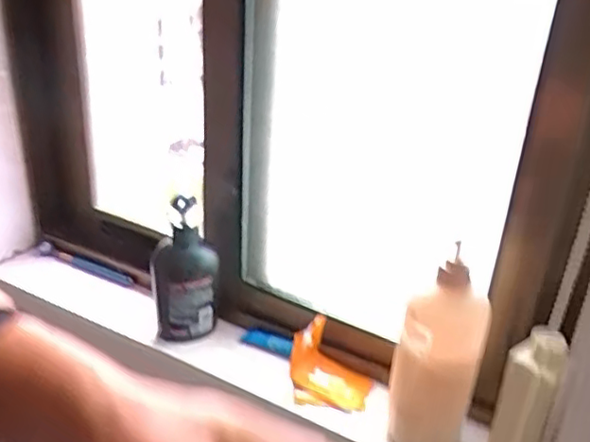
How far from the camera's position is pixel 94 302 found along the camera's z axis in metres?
0.971

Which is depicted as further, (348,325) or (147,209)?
(147,209)

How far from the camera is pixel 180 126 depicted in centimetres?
86.4

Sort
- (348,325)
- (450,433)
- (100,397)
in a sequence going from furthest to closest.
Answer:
1. (348,325)
2. (450,433)
3. (100,397)

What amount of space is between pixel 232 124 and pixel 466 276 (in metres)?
0.339

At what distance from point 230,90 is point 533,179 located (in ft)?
1.169

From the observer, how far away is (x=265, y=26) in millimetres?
677

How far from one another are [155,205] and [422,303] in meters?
0.500

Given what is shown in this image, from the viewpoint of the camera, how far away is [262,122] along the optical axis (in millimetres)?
723

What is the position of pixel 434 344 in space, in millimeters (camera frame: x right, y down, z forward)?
(138, 122, 615)

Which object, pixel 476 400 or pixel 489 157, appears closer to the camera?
pixel 489 157

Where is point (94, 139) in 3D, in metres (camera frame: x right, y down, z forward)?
(-0.317, -0.129, 0.981)

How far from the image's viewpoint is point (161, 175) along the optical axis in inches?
37.11

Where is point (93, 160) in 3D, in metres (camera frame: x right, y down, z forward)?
(-0.323, -0.098, 0.997)

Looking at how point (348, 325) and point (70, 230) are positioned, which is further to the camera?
point (70, 230)

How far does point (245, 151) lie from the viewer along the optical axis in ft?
2.523

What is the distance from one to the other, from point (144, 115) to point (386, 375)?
1.644ft

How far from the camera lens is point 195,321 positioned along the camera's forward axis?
2.688 feet

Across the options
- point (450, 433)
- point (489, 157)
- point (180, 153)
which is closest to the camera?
point (489, 157)

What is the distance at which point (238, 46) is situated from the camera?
720 millimetres

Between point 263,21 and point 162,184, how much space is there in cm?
35.2

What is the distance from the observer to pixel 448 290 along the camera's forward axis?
59.9cm

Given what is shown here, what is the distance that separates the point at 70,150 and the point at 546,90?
72.9 cm
